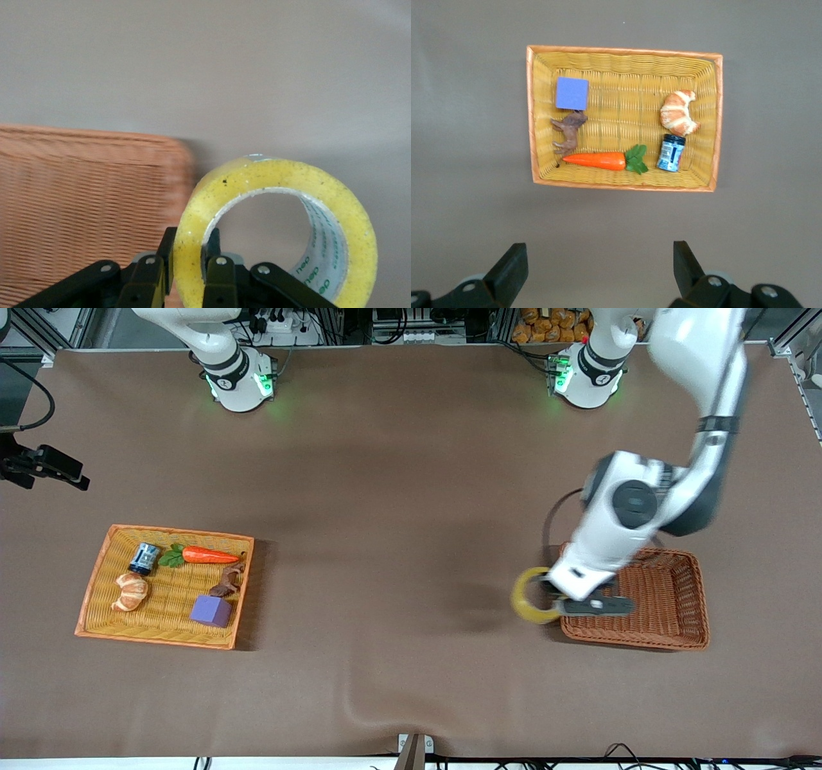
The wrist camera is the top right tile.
Q1. I'd like the real length of the yellow tray at column 623, row 182, please. No need to be exact.
A1. 39 centimetres.

Q2. For a two-finger grasp, how wide is the yellow tray at column 623, row 182? No need to be exact.
A2. 28 centimetres.

